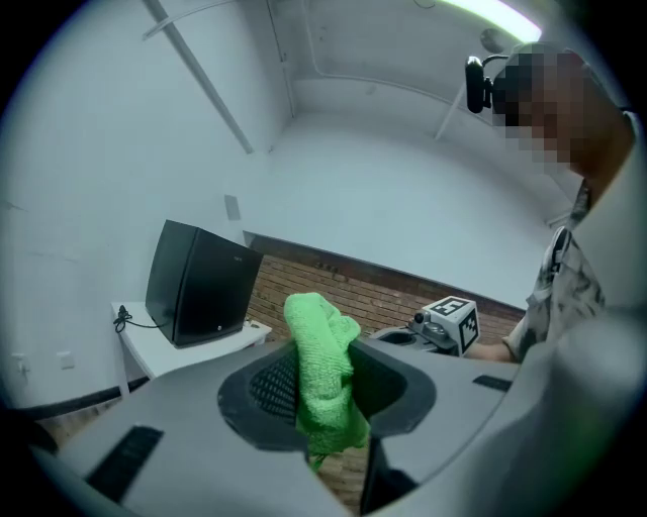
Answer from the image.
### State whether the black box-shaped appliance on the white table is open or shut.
Shut

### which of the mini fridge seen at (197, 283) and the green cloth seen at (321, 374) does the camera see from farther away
the mini fridge

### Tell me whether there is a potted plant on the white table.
No, there is no potted plant to be seen on the white table.

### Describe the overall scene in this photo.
A gripper holds a bright green cloth in a room with plain white walls and a wood-look floor. On the left, a black box-shaped appliance sits on a white table with a coiled cord beside it. On the right, a person wearing head-mounted gear holds a device with black-and-white square markers on it.

